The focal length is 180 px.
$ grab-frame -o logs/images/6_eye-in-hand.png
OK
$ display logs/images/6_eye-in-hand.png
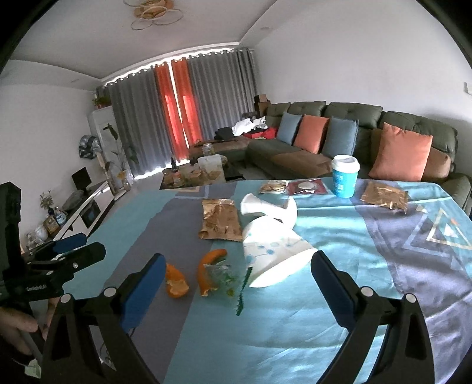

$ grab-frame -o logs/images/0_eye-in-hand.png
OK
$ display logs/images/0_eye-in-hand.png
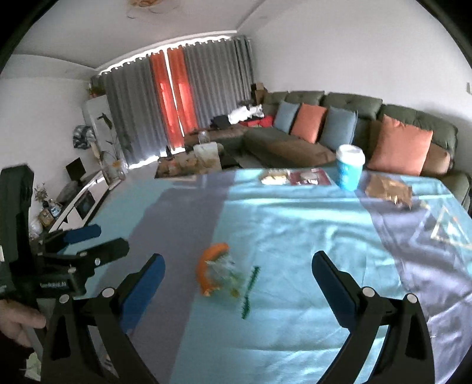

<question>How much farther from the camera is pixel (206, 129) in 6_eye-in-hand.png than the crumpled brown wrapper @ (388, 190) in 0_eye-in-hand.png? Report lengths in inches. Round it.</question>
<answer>128 inches</answer>
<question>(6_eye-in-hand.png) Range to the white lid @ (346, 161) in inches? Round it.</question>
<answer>approximately 12 inches</answer>
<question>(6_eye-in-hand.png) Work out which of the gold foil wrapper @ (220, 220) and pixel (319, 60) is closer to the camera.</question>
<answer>the gold foil wrapper @ (220, 220)</answer>
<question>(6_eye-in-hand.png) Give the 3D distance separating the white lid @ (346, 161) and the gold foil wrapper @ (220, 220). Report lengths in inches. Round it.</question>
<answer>approximately 10 inches</answer>
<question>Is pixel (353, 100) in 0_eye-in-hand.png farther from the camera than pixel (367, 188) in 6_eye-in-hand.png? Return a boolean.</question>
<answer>true</answer>
